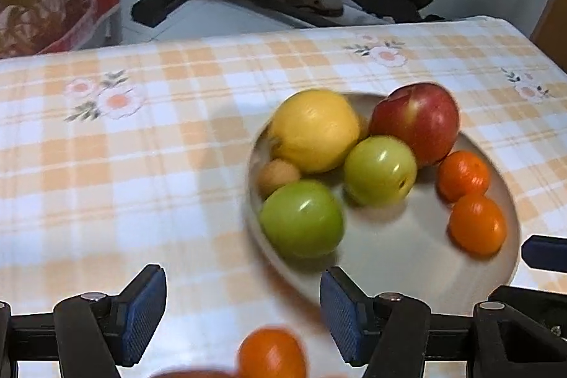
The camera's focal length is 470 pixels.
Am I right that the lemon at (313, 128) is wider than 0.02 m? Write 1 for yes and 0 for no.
1

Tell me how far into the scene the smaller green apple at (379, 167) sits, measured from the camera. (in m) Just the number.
0.277

